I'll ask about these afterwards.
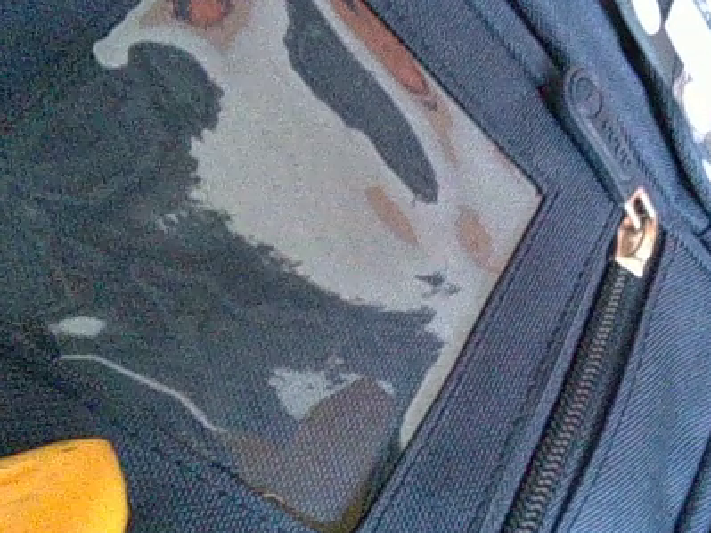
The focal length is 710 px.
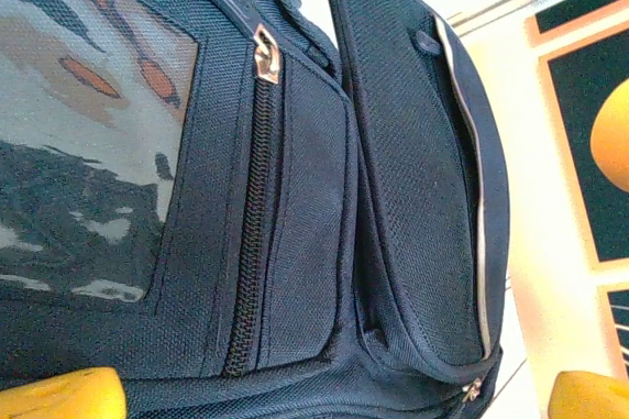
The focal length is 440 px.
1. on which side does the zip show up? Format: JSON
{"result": "right"}
